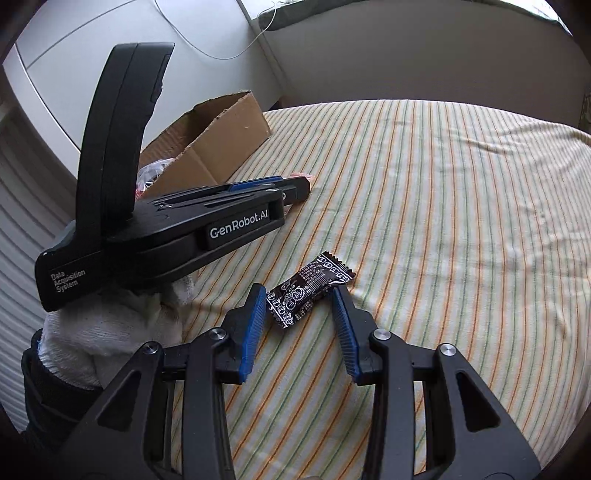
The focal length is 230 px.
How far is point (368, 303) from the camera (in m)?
0.12
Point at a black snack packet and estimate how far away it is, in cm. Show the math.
Position in the image: (292, 299)
Edge pixels: (272, 314), (341, 261)
Apparent size = √((341 − 272)² + (314 − 261)²) = 87 px
Actual size ≈ 4.9 cm
Depth = focal length × actual size ÷ apparent size = 230 × 4.9 ÷ 87 = 13.0 cm
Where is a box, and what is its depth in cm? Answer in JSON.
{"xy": [214, 137], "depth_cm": 20.0}
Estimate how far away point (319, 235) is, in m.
0.16
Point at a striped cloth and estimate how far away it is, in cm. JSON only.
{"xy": [458, 212], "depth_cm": 12.6}
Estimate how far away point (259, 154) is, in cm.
24.6
